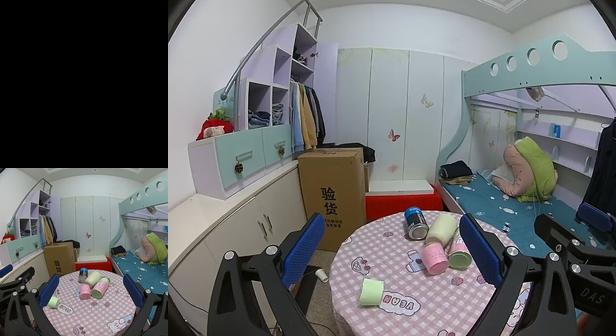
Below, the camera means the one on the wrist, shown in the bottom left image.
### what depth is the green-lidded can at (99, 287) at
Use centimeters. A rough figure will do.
~38 cm.

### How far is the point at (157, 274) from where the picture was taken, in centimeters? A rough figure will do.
~76 cm.

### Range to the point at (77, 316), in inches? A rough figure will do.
~11 in.

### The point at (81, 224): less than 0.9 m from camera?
Nope.

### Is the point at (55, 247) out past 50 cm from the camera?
Yep.

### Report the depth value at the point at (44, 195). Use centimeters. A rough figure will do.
~126 cm.

